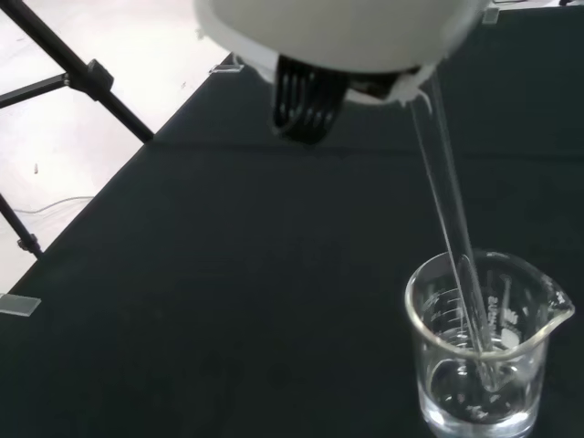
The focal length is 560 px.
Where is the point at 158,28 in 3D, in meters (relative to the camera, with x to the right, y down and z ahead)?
(-0.723, -1.018, 2.984)

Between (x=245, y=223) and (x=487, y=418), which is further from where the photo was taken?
(x=245, y=223)

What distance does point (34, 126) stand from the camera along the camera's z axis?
2.372m

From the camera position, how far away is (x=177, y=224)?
0.512 meters

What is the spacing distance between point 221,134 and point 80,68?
0.162 m

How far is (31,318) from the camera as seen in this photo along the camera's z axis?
45.4 cm

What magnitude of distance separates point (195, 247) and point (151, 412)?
155 mm

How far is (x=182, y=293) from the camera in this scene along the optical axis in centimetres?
44.3

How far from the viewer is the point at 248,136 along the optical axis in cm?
60.7

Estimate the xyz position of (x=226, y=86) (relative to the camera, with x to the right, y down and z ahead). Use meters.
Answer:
(-0.086, -0.171, 0.711)

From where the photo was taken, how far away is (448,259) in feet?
0.941

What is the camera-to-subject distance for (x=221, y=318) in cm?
41.4

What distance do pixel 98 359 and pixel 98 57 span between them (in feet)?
8.938

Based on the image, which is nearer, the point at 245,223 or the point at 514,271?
the point at 514,271

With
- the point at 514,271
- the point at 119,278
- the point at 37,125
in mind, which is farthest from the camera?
the point at 37,125

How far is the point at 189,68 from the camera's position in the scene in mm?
2541

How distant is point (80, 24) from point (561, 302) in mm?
3506

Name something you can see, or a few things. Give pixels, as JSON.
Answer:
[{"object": "small clear glass beaker", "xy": [483, 350]}, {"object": "thin glass rod", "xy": [453, 219]}]
